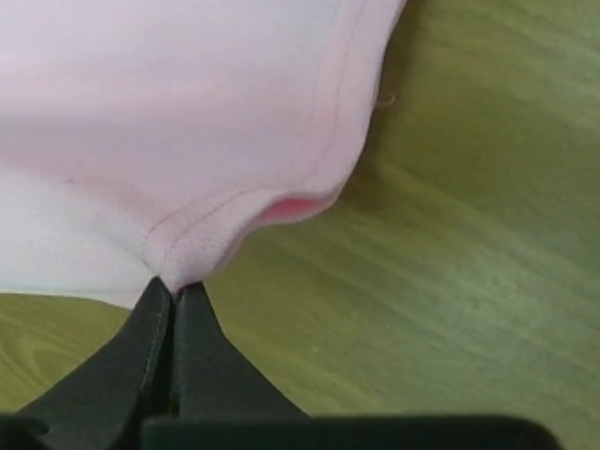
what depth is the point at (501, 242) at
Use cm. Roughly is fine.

Depth: 20cm.

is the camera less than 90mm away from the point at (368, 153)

no

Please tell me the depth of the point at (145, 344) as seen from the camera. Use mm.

The point at (145, 344) sits about 105mm away.

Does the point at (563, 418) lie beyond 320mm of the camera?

no

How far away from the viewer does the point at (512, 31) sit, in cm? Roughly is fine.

18cm, roughly.

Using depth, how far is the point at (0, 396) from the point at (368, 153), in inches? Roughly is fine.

Straight line: 7in.

